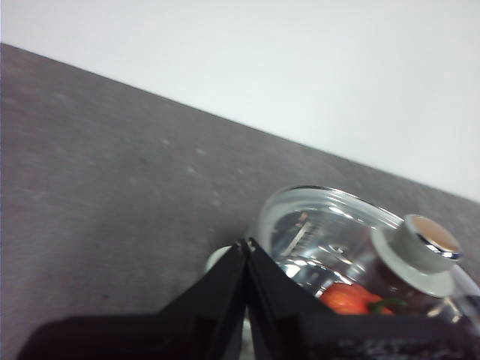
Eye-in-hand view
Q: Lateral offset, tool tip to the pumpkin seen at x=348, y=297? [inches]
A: Roughly 4 in to the right for the pumpkin seen at x=348, y=297.
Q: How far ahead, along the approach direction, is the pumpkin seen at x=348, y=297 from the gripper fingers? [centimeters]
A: 13 cm or so.
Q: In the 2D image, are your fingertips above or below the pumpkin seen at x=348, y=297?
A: In the 2D image, the fingertips are above the pumpkin seen at x=348, y=297.
